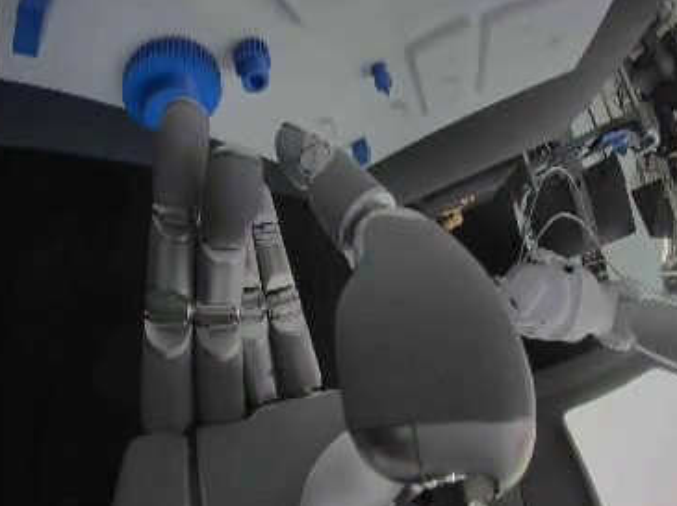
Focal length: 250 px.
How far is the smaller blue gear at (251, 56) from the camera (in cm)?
12.0
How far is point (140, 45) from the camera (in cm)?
9.3
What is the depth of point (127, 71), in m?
0.098
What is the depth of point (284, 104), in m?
0.182
